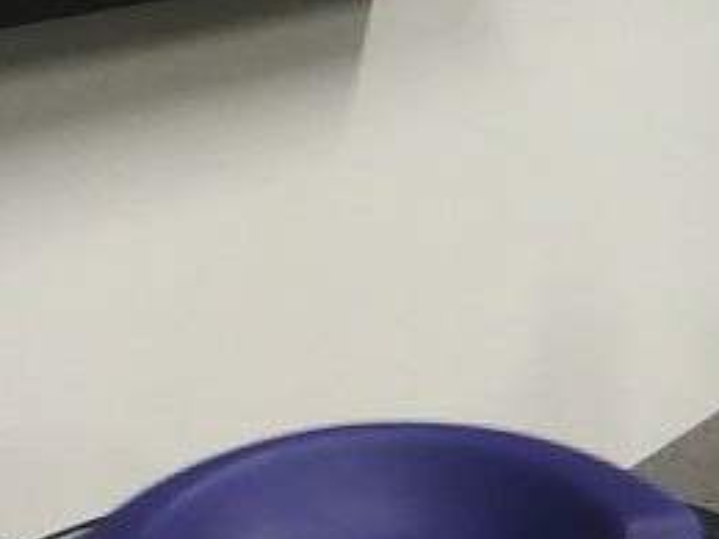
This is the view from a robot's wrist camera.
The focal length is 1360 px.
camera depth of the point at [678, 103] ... 26.0 inches
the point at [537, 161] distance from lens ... 23.5 inches
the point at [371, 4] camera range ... 19.9 inches
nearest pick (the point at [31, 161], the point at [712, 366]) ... the point at [31, 161]
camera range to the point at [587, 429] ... 26.6 inches
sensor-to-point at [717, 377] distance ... 29.8 inches
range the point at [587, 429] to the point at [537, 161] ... 6.1 inches
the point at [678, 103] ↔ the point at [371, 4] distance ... 8.6 inches
